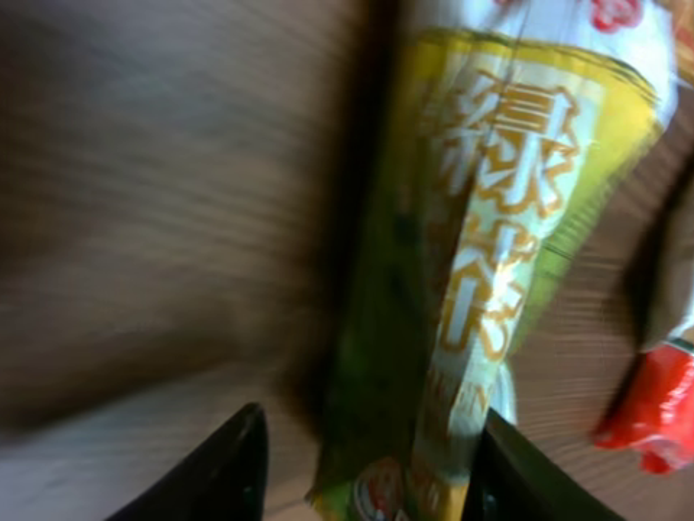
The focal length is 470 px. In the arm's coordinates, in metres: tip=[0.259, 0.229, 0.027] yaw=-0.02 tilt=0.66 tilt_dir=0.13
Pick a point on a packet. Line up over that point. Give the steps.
Packet: pixel (537, 87)
Going straight down, the gripper lands at: (363, 430)
Gap right in the picture ≈ 0.026 m
Gap up in the picture ≈ 0.066 m
Picture right, in the arm's axes = (cos(yaw), sin(yaw)) = (cos(-0.02), sin(-0.02)) = (1.000, -0.020)
Picture up, in the arm's axes = (-sin(yaw), cos(yaw)) = (0.020, 1.000)
Move = gap right × picture right + gap up × picture up = 0.026 × (1.000, -0.020) + 0.066 × (0.020, 1.000) = (0.027, 0.065) m
Target = tip + move = (0.259, 0.229) + (0.027, 0.065) = (0.286, 0.294) m
Length of the move = √(0.027² + 0.065²) = 0.070 m
Lined up before moving (within 0.02 m)? 0.070 ≥ 0.02, so no
